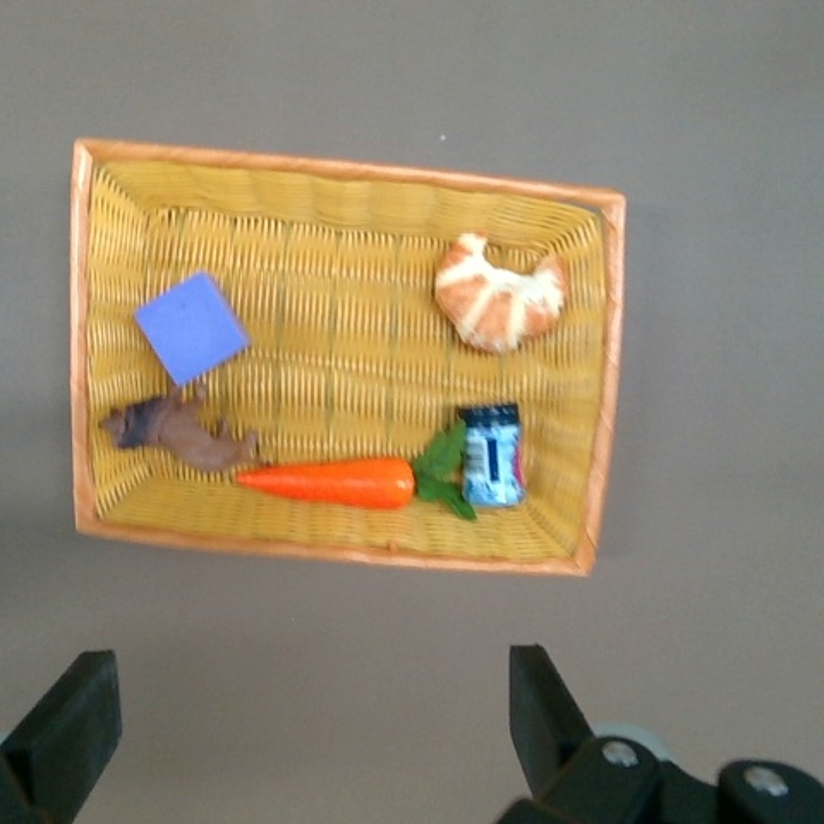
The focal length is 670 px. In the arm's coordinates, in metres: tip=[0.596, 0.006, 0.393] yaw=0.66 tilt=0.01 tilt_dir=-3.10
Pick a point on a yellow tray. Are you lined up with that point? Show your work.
Yellow tray: at (325, 249)
Where the gripper would land: (347, 434)
Offset right in the image: about -0.015 m
Offset up in the image: about 0.151 m
Image right, in the arm's axes = (cos(yaw), sin(yaw)) = (cos(0.66), sin(0.66)) = (0.790, 0.613)
Image up, in the arm's axes = (-sin(yaw), cos(yaw)) = (-0.613, 0.790)
Move = offset right * image right + offset up * image up = -0.015 * (0.790, 0.613) + 0.151 * (-0.613, 0.790) = (-0.104, 0.110) m
Goal = tip + move = (0.596, 0.006) + (-0.104, 0.110) = (0.492, 0.116) m
Distance to move = sqrt((-0.104)^2 + 0.110^2) = 0.151 m
Lined up (within 0.02 m)? 0.151 >= 0.02, so no
